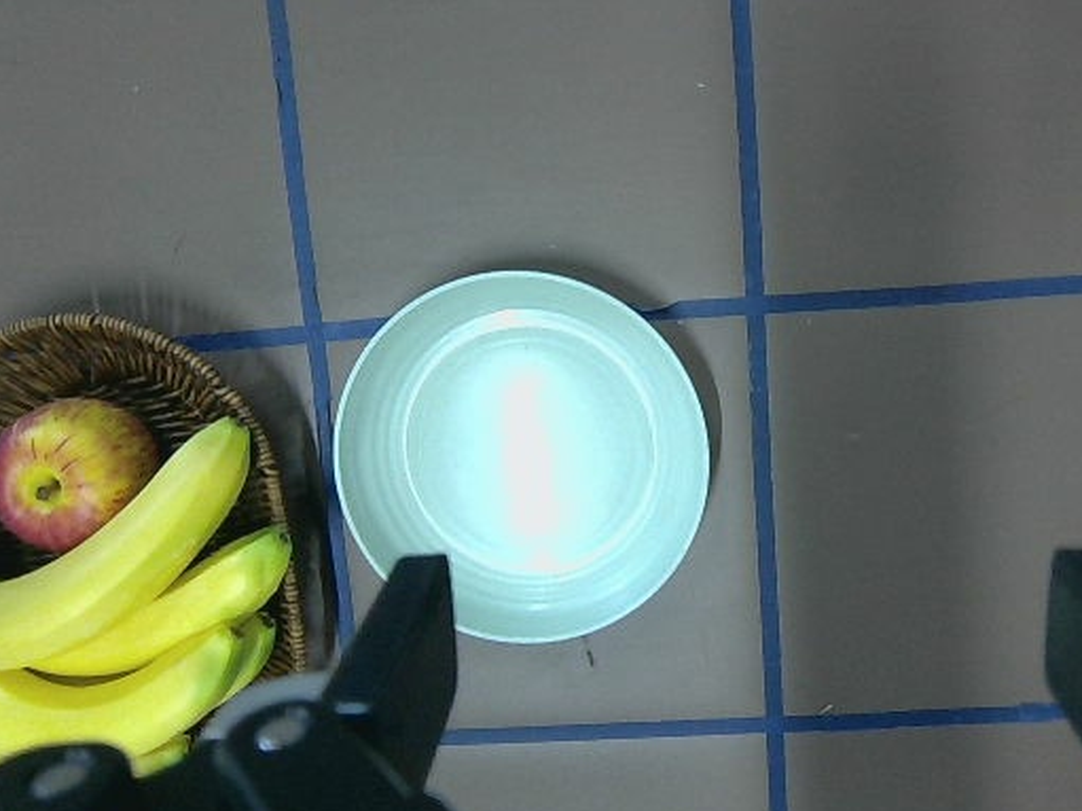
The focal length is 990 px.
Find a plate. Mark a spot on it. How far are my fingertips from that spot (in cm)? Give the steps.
Where the fingertips would meet: at (748, 569), depth ≈ 15.9 cm
Plate: at (521, 437), depth ≈ 52.8 cm
Ahead = object depth - fingertip depth = 52.8 - 15.9 = 36.9 cm
Right of the fingertips ≈ -9.5 cm
Down from the fingertips ≈ 1.9 cm
Distance = √(ahead² + right² + down²) = √(36.9² + (-9.5)² + 1.9²) = 38.2 cm
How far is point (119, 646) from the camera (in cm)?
48.2
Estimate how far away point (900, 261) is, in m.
0.509
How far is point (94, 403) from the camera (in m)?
0.495
